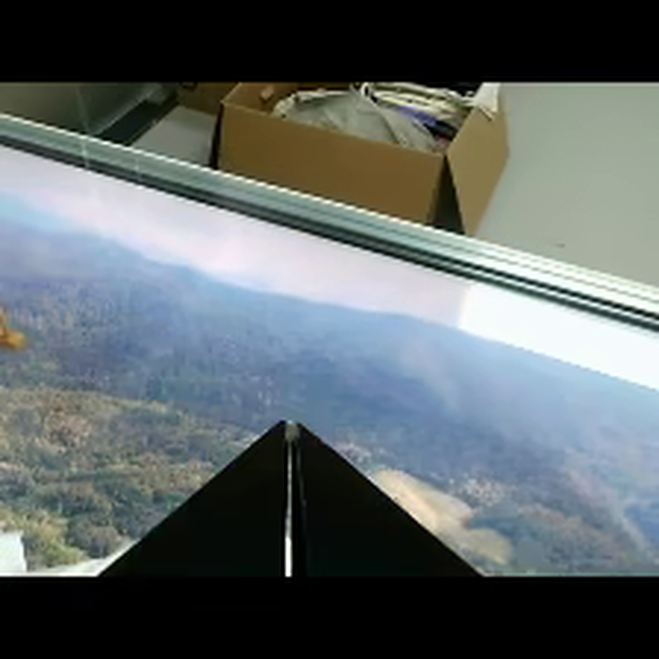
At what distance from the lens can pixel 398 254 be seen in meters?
0.893

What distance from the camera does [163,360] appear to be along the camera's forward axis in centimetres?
75.2

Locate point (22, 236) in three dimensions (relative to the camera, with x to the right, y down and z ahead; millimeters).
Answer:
(-352, -172, 901)

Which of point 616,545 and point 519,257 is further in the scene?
point 519,257

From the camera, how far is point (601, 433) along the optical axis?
69.1cm

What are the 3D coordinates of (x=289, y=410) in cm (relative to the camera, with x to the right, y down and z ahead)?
(0.4, 4.7, 70.7)

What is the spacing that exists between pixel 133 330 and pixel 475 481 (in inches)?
16.22

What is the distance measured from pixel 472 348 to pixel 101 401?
417mm

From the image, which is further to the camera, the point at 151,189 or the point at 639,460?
the point at 151,189

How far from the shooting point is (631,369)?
0.748 metres

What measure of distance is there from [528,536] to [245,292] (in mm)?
427

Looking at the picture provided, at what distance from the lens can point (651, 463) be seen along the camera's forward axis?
0.662 m

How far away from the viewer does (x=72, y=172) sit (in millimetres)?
1016

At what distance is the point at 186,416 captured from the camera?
0.700 meters

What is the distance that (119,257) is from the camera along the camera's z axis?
34.43 inches

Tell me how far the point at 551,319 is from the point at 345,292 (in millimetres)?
248

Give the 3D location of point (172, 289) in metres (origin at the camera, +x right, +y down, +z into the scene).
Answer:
(-0.141, -0.094, 0.834)

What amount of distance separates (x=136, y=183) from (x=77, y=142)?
111mm

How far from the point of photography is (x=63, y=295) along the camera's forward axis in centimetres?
82.2

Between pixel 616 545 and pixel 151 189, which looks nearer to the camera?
pixel 616 545

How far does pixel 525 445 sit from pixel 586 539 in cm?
10.9
